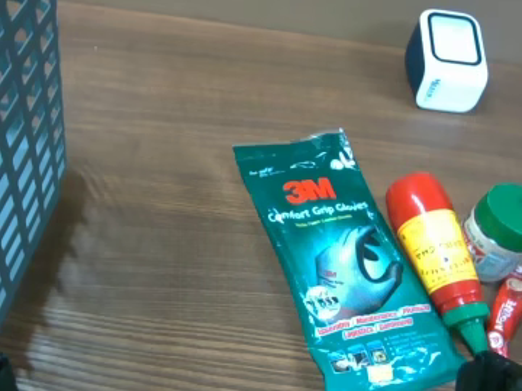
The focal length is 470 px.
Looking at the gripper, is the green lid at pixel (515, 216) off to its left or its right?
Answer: right
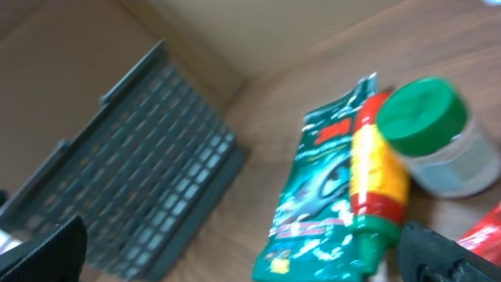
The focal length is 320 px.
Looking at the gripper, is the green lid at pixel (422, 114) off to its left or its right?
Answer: right
